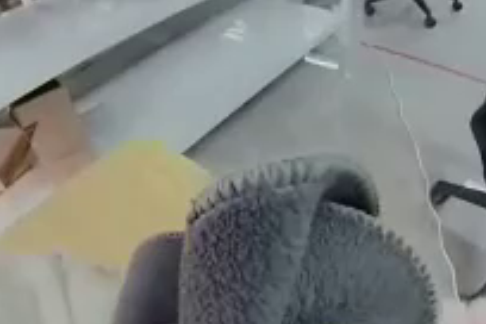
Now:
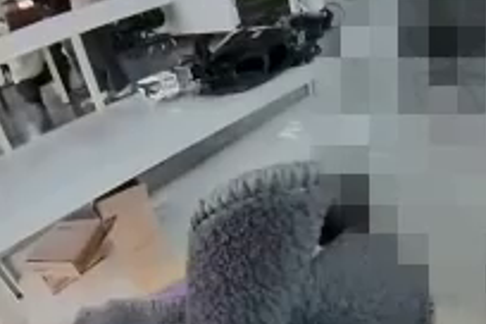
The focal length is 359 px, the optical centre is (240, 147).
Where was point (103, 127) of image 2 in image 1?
[27, 24]
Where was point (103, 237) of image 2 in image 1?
[27, 146]
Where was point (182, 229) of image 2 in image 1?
[113, 135]
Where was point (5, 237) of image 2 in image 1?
out of view
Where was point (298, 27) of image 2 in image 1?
out of view
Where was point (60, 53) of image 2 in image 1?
out of view
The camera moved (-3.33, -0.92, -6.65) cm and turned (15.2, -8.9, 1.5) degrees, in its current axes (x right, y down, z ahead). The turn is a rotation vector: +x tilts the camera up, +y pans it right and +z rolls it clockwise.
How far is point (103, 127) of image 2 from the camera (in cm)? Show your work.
Match in image 1: (27, 24)
Lens distortion: too large to triangulate
Depth by eye ~ 116.8 cm
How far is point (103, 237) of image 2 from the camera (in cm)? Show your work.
Match in image 1: (27, 146)
Lens distortion: too large to triangulate
Depth by eye ~ 129.0 cm
